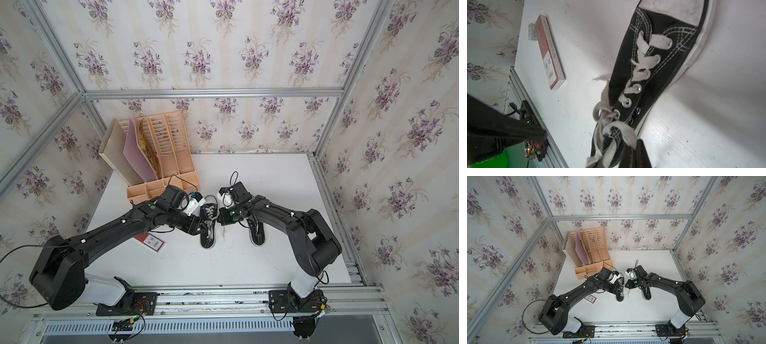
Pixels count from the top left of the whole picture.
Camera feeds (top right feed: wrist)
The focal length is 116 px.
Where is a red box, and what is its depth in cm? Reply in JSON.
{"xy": [550, 51], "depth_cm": 27.7}
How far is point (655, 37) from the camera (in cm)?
11.0
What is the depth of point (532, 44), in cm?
37.5
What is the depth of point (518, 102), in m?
0.446
